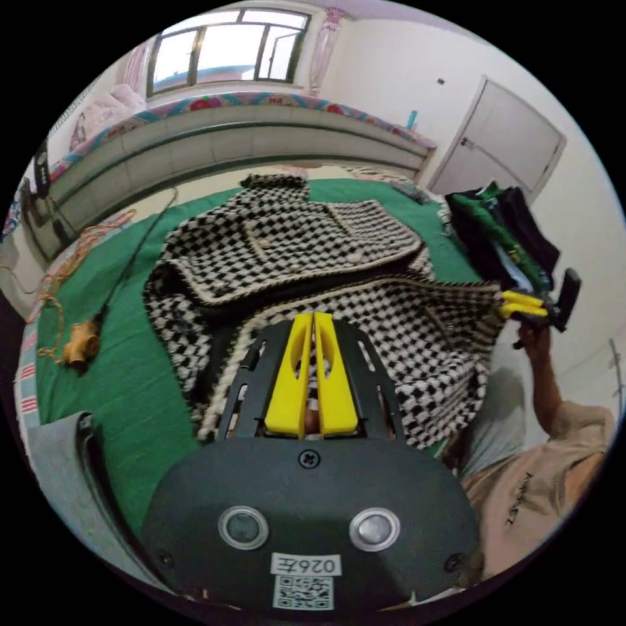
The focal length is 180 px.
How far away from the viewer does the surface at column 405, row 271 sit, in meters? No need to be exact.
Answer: approx. 0.42 meters
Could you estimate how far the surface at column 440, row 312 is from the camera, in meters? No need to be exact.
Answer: approx. 0.35 meters
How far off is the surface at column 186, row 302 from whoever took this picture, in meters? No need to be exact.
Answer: approx. 0.25 meters
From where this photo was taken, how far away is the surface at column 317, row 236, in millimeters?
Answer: approx. 394 millimeters
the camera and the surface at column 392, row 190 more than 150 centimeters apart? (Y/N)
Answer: N
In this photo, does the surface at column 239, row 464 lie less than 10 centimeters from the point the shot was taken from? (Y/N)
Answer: Y
